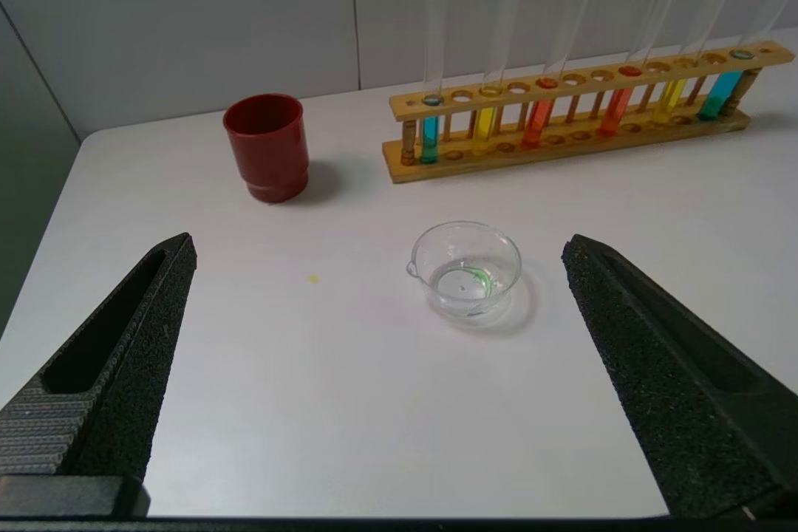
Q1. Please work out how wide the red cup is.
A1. 7.2 cm

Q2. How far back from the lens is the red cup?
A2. Estimated at 51.9 cm.

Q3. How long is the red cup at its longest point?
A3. That's around 11.5 cm.

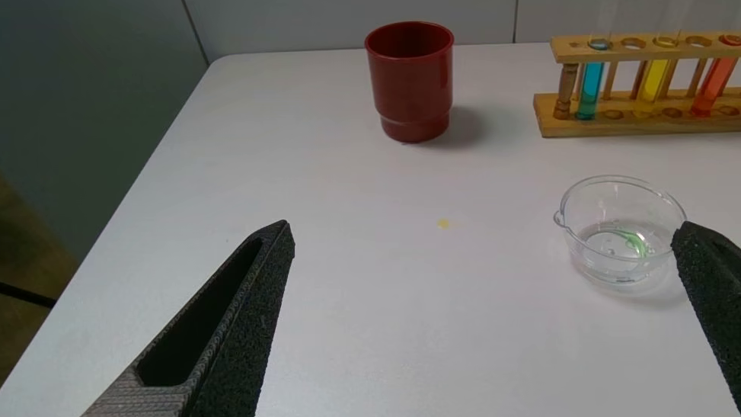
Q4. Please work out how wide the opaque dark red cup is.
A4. 7.3 cm

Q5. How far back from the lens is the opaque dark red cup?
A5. Estimated at 45.6 cm.

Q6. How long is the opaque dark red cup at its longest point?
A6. That's around 11.6 cm.

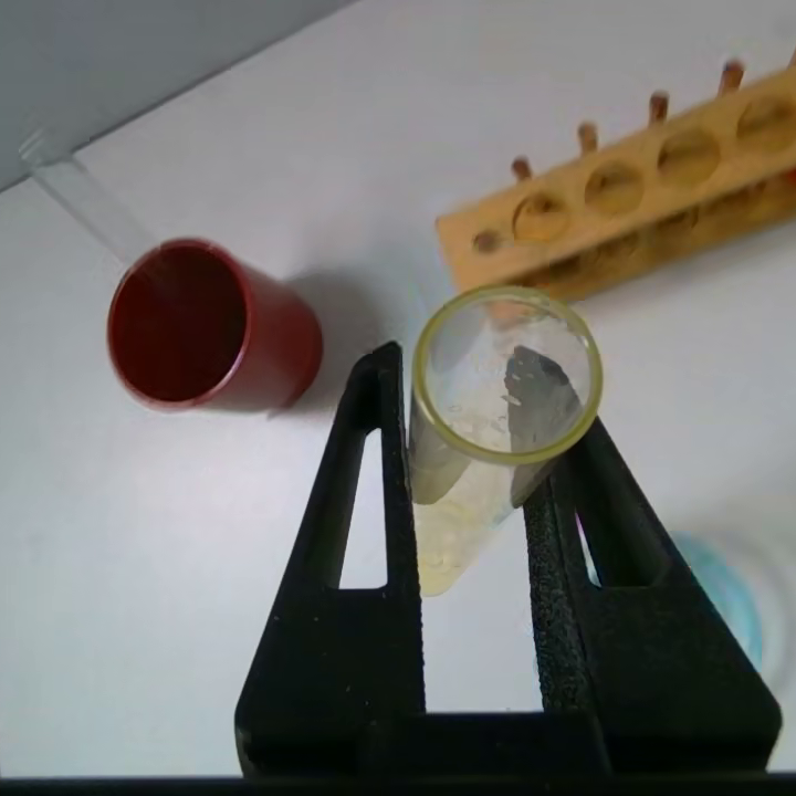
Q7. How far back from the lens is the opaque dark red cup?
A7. Estimated at 40.4 cm.

